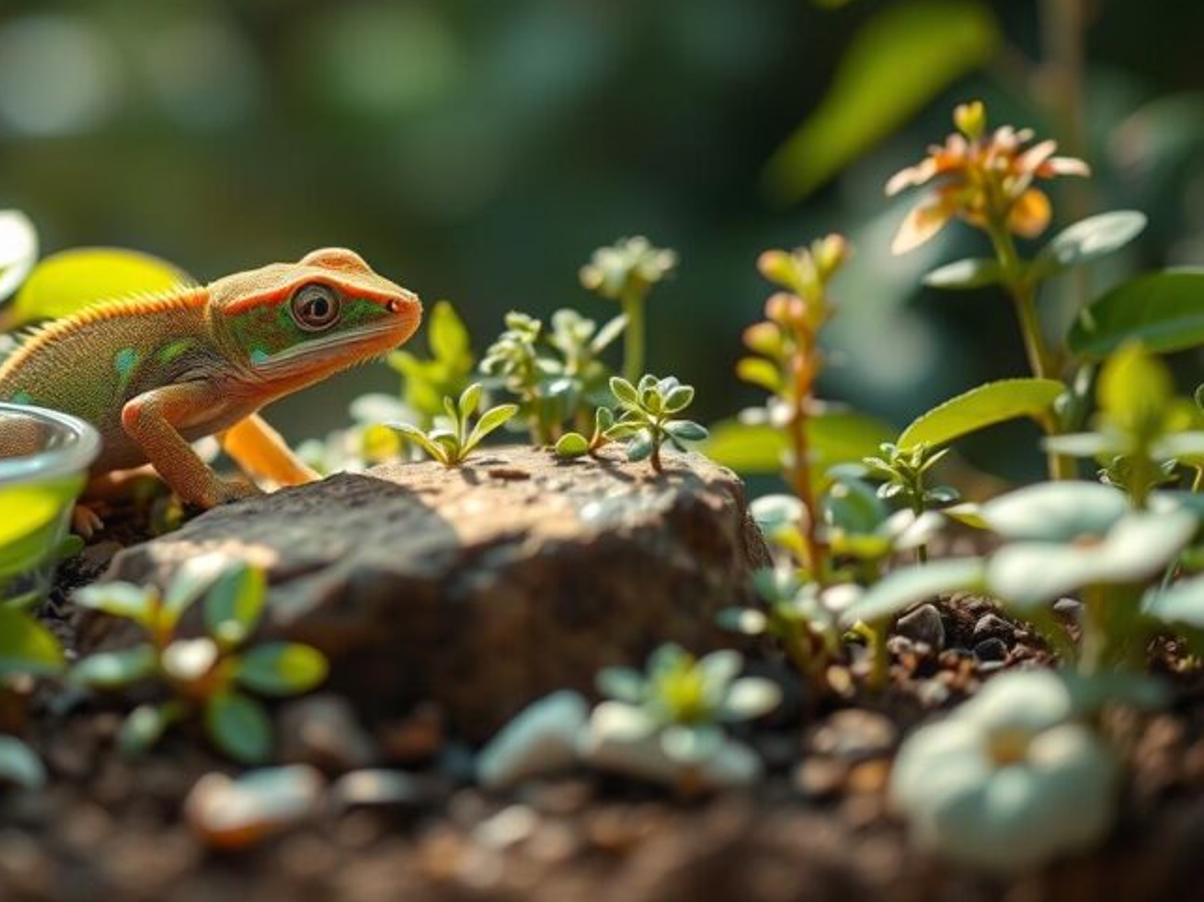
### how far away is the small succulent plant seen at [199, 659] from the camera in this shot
13.7 in.

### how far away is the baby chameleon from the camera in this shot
18.4 in.

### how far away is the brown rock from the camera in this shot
14.4 in.

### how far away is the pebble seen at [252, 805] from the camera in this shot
12.9 in.

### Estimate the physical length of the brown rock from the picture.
3.6 in.

